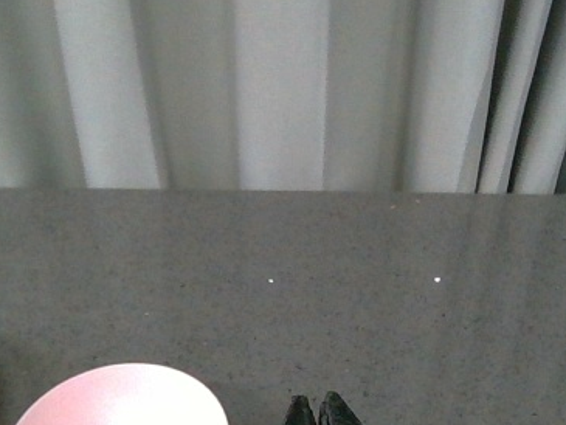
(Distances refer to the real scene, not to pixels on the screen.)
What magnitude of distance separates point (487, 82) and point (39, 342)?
46.9 centimetres

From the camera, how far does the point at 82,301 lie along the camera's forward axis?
51.6 cm

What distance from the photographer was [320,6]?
0.597 meters

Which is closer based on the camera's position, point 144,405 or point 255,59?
point 144,405

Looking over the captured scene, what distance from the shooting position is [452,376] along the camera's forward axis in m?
0.441

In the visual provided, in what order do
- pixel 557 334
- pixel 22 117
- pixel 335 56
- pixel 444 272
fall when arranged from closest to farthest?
pixel 557 334 < pixel 444 272 < pixel 335 56 < pixel 22 117

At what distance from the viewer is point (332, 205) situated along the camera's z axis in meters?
0.683

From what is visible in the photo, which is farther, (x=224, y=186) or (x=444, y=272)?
(x=224, y=186)

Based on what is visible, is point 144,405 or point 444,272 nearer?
point 144,405

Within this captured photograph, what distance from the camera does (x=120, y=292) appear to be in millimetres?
530

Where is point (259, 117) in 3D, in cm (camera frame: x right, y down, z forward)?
(-2.5, -10.0, 66.7)

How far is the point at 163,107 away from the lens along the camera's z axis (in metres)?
0.683

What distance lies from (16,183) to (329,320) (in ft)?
1.415

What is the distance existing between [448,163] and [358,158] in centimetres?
9.5

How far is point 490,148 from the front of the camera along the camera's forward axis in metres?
0.663

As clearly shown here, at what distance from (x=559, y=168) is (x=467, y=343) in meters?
0.295

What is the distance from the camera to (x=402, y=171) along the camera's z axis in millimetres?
701

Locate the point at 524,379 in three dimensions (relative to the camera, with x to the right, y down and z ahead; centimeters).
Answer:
(17.5, 12.1, 43.9)

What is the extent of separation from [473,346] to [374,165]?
273 millimetres

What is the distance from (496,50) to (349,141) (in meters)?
0.167

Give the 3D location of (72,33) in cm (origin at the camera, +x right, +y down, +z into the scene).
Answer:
(-20.9, -17.6, 62.4)

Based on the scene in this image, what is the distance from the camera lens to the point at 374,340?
1.560ft

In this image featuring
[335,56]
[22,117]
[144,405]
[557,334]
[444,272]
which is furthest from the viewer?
[22,117]
